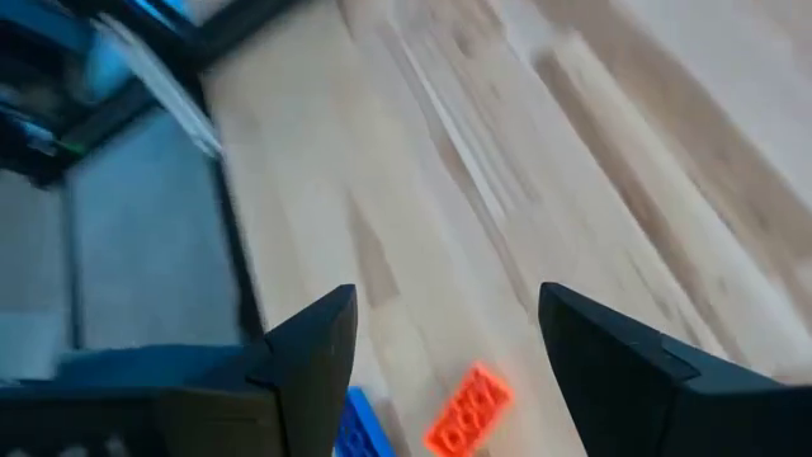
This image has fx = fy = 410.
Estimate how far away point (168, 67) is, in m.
0.457
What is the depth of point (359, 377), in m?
0.329
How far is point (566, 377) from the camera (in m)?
0.090
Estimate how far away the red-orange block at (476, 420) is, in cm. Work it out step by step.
Physical span: about 3.2 cm
Opposite edges: (449, 402), (491, 431)
Span in the image = sqrt((491 - 449)^2 + (431 - 402)^2) = 51 px
Distance = focal length * physical span / span in the image = 410 * 3.2 / 51 = 25.7 cm
